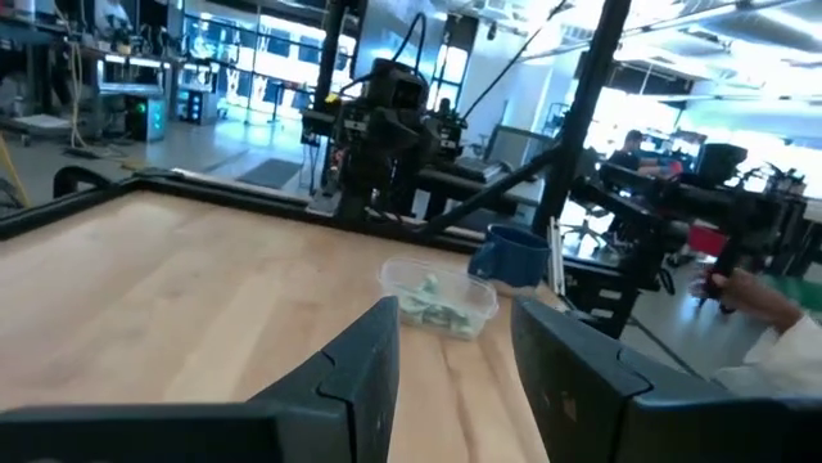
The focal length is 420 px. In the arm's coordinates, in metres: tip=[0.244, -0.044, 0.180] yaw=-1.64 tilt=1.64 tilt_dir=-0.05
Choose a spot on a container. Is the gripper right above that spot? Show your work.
Container: pixel (450, 304)
Where the gripper would land: below the picture
Gap right in the picture ≈ 0.066 m
Gap up in the picture ≈ 0.343 m
Picture right, in the arm's axes = (cos(yaw), sin(yaw)) = (cos(-1.64), sin(-1.64)) = (-0.069, -0.998)
Picture up, in the arm's axes = (-sin(yaw), cos(yaw)) = (0.998, -0.069)
Move = gap right × picture right + gap up × picture up = 0.066 × (-0.069, -0.998) + 0.343 × (0.998, -0.069) = (0.338, -0.090) m
Target = tip + move = (0.244, -0.044) + (0.338, -0.090) = (0.582, -0.134) m
Distance to move = √(0.338² + (-0.090)²) = 0.350 m
Lined up (within 0.02 m)? 0.350 ≥ 0.02, so no
